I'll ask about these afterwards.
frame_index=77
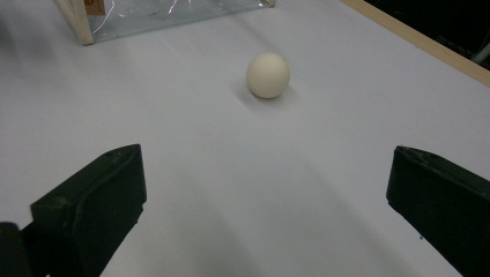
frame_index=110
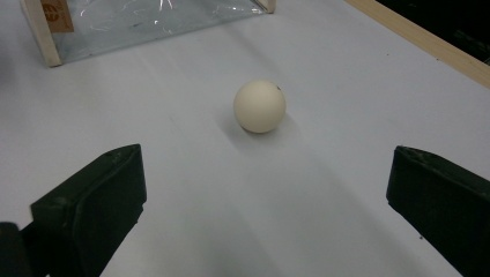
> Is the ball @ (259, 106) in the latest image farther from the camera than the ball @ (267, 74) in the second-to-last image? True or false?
false
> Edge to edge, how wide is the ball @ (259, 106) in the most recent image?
around 3.8 cm
